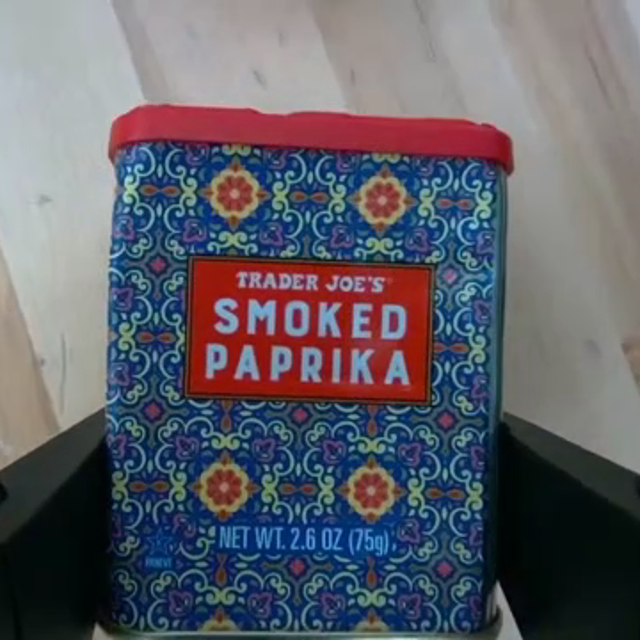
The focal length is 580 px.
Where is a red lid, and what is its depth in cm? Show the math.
Pixel: (313, 132)
Opposite edges: (111, 132), (511, 143)
Size in the image = √((511 − 111)² + (143 − 132)²) = 400 px
Physical size ≈ 6.0 cm
Depth = focal length × physical size ÷ size in the image = 580 × 6.0 ÷ 400 = 8.7 cm
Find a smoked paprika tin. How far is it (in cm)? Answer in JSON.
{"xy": [306, 356], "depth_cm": 8.3}
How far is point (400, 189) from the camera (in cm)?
8.4
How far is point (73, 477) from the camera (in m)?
0.08
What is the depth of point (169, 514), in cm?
8.2
